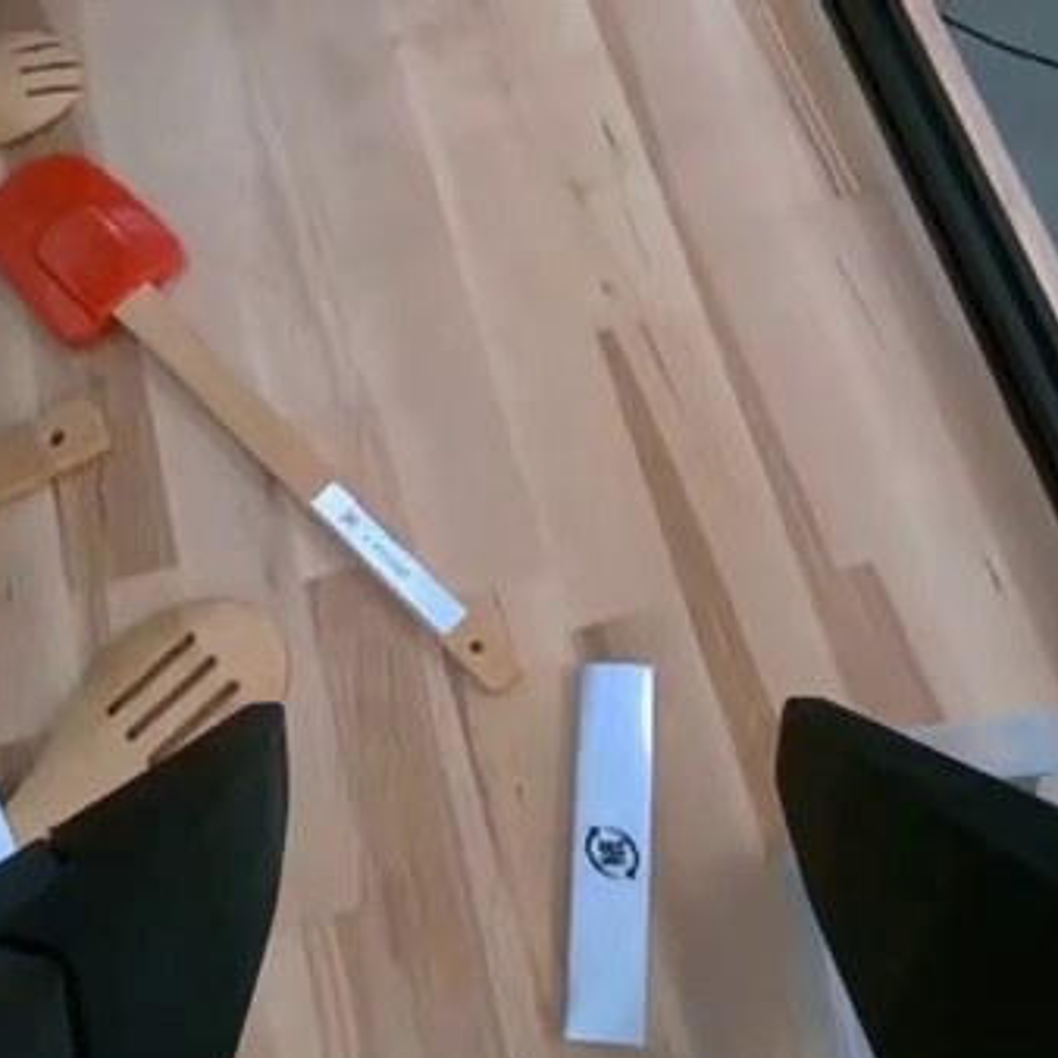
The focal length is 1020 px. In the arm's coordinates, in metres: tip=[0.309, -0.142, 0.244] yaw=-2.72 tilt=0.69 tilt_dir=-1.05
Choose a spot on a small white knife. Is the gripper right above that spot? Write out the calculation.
Small white knife: at (605, 846)
Going straight down, the gripper lands at: (545, 854)
Offset right in the image ≈ 0.021 m
Offset up in the image ≈ 0.002 m
Image right, in the arm's axes = (cos(yaw), sin(yaw)) = (cos(-2.72), sin(-2.72)) = (-0.912, -0.409)
Image up, in the arm's axes = (-sin(yaw), cos(yaw)) = (0.409, -0.912)
Move = offset right × image right + offset up × image up = 0.021 × (-0.912, -0.409) + 0.002 × (0.409, -0.912) = (-0.018, -0.010) m
New position = tip + move = (0.309, -0.142) + (-0.018, -0.010) = (0.291, -0.152) m
Length of the move = √((-0.018)² + (-0.010)²) = 0.021 m
Lined up (within 0.02 m)? 0.021 ≥ 0.02, so no
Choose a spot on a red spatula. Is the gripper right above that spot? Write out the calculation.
Red spatula: at (82, 242)
Going straight down, the gripper lands at: (545, 854)
Offset right in the image ≈ -0.185 m
Offset up in the image ≈ 0.244 m
Image right, in the arm's axes = (cos(yaw), sin(yaw)) = (cos(-2.72), sin(-2.72)) = (-0.912, -0.409)
Image up, in the arm's axes = (-sin(yaw), cos(yaw)) = (0.409, -0.912)
Move = offset right × image right + offset up × image up = -0.185 × (-0.912, -0.409) + 0.244 × (0.409, -0.912) = (0.269, -0.147) m
New position = tip + move = (0.309, -0.142) + (0.269, -0.147) = (0.578, -0.289) m
Length of the move = √(0.269² + (-0.147)²) = 0.307 m
Lined up (within 0.02 m)? 0.307 ≥ 0.02, so no
